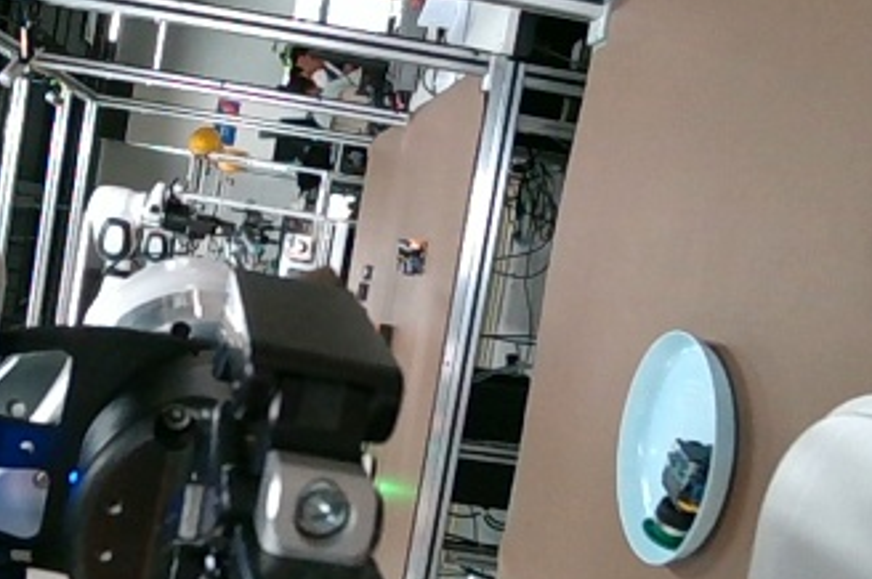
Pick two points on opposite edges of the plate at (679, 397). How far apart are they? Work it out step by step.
Real span ≈ 17.6 cm
Edge pixels: (676, 333), (676, 559)
Apparent span = 559 - 333 = 226 px
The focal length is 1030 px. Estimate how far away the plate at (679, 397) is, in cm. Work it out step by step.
Distance = focal length · real span / apparent span = 1030 · 17.6 / 226 = 80.2 cm
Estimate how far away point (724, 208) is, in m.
0.822
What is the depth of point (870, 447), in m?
0.317
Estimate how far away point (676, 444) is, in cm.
78.2
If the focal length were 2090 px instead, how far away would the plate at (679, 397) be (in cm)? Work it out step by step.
Distance = focal length · real span / apparent span = 2090 · 17.6 / 226 = 162.8 cm
